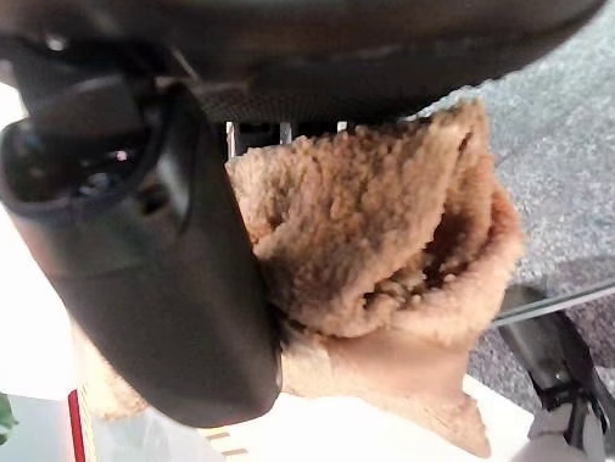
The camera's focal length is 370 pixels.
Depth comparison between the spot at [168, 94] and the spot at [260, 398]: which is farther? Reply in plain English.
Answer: The spot at [260, 398] is deeper.
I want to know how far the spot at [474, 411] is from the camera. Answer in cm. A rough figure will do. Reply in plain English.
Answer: Approximately 12 centimetres.
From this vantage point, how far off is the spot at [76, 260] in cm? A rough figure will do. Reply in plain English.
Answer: Approximately 5 centimetres.
